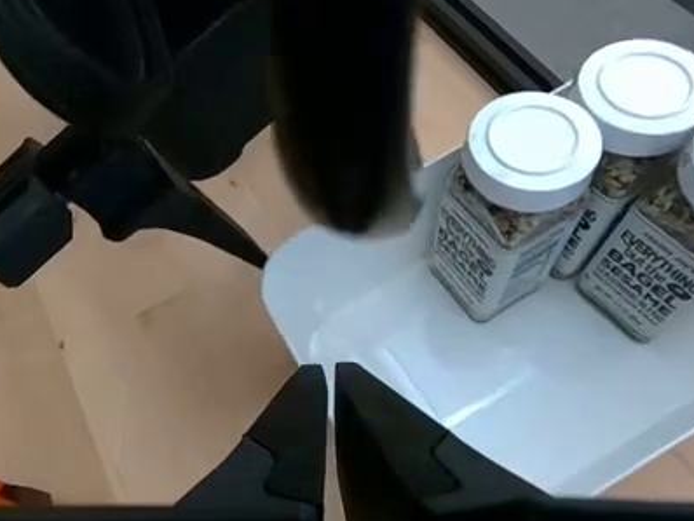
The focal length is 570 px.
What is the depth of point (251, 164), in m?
0.35
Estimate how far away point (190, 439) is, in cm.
28.3
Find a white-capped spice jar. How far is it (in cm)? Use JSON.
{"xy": [517, 192], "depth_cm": 19.2}
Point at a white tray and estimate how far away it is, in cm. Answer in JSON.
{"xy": [571, 399], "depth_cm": 25.9}
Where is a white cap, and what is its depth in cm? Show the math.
Position in the image: (532, 154)
Endpoints: (469, 130), (592, 173)
Size in the image = sqrt((592 - 469)^2 + (173 - 130)^2) = 130 px
Physical size ≈ 4.3 cm
Depth = focal length * physical size / size in the image = 570 * 4.3 / 130 = 18.9 cm
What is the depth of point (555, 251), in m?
0.25
